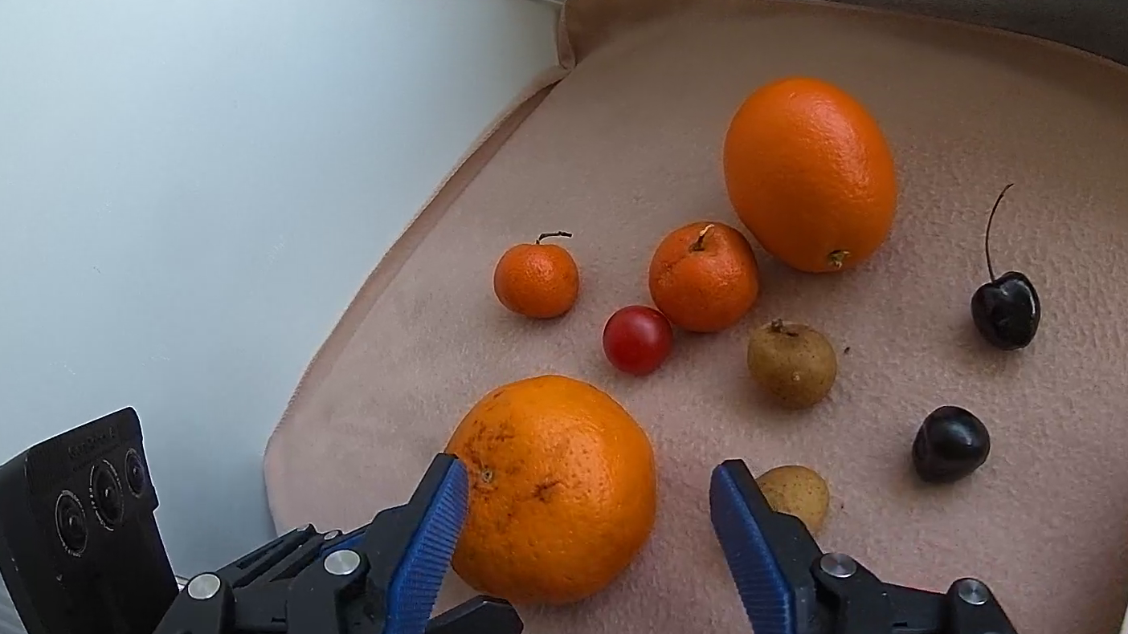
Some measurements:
Prompt: Tell me the width of the cherry tomato near (x=637, y=338) in the real world.
A: 0.090 m
B: 0.026 m
C: 0.014 m
D: 0.048 m
Response: B

Prompt: If you measured straight from the large speckled orange near (x=557, y=489) to the cherry tomato near (x=637, y=338) with a ruler, what would you get?
A: 0.071 m
B: 0.042 m
Response: A

Prompt: Which of the cherry tomato near (x=637, y=338) and the large speckled orange near (x=557, y=489) is the camera farther from?
A: the large speckled orange
B: the cherry tomato
Response: B

